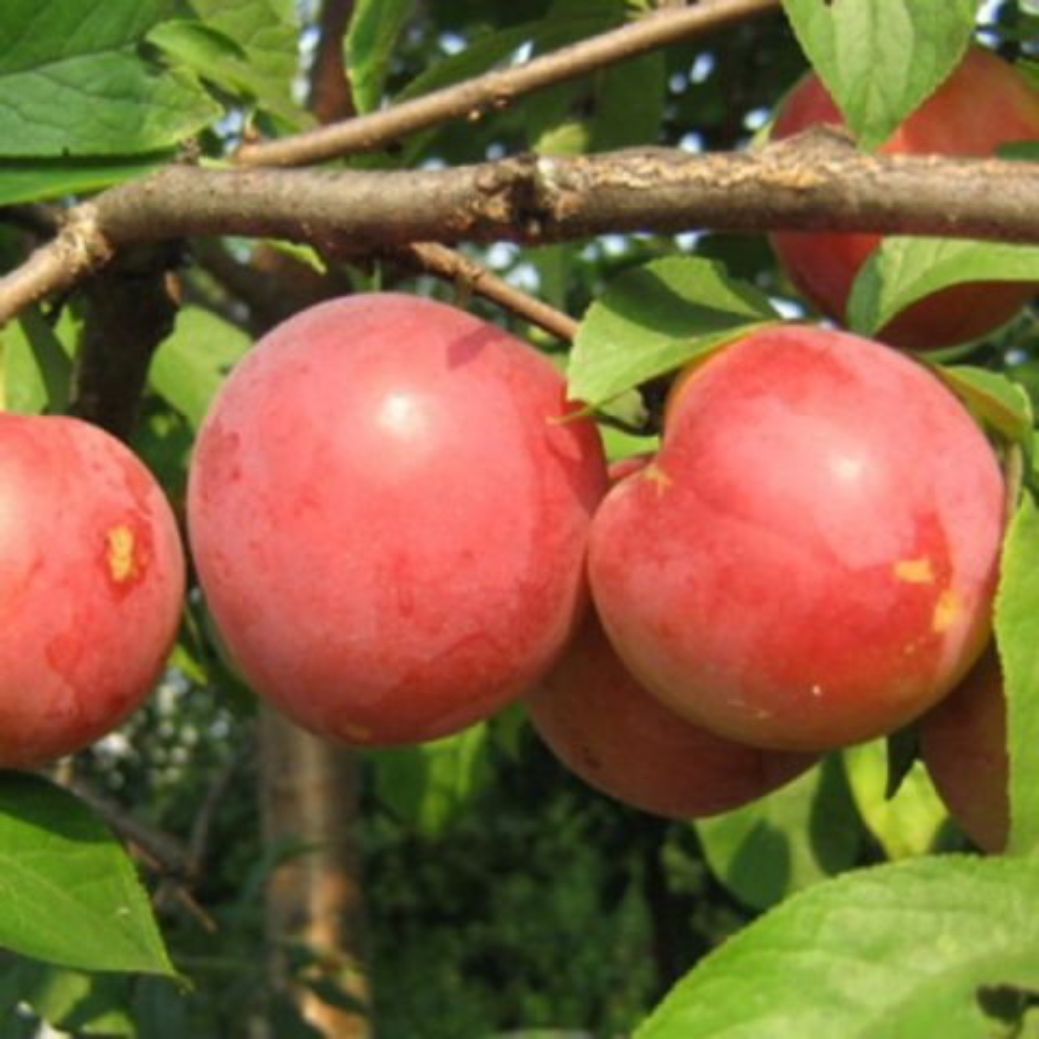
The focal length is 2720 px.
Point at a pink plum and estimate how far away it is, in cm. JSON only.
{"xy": [392, 518], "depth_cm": 27.9}
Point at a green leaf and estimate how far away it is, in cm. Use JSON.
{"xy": [659, 325], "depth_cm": 29.1}
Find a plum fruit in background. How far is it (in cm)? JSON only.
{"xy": [643, 739], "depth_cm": 30.8}
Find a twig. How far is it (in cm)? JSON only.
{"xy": [490, 286], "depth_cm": 30.9}
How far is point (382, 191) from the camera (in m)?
0.287
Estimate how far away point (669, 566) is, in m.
0.277
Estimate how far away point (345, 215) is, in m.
0.289
